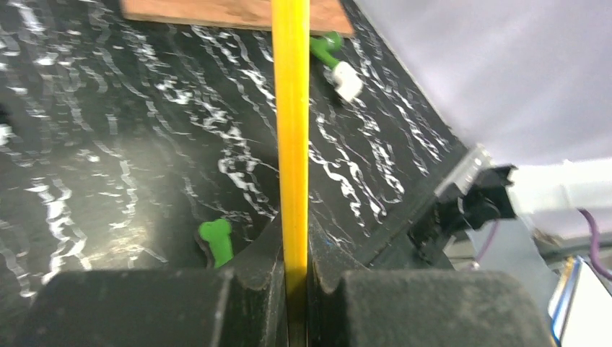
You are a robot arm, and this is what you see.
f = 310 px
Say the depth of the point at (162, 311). The point at (162, 311) lies at roughly 30 mm from the camera.
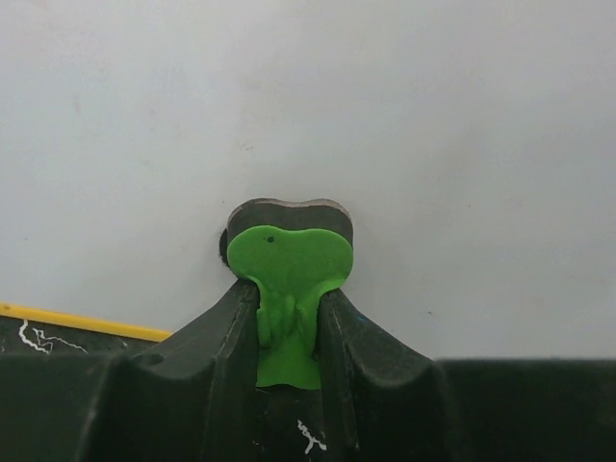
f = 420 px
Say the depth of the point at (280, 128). The point at (280, 128) lies at roughly 132 mm from the camera.
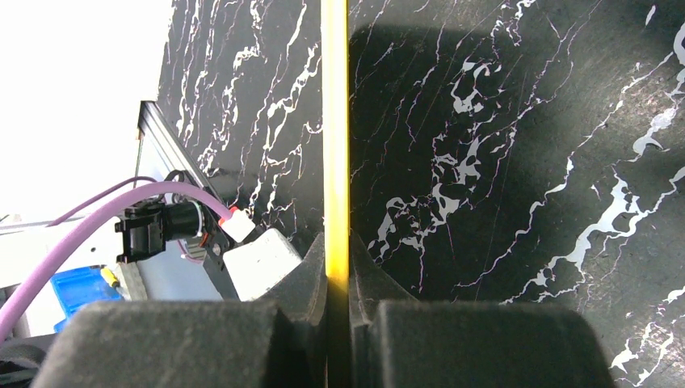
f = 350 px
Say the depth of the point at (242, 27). The point at (242, 27) lies at roughly 474 mm from the camera.
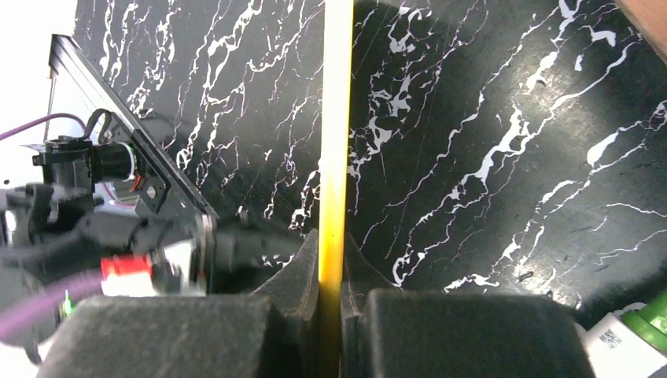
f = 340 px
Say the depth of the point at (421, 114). The point at (421, 114) lies at roughly 310 mm from the camera.
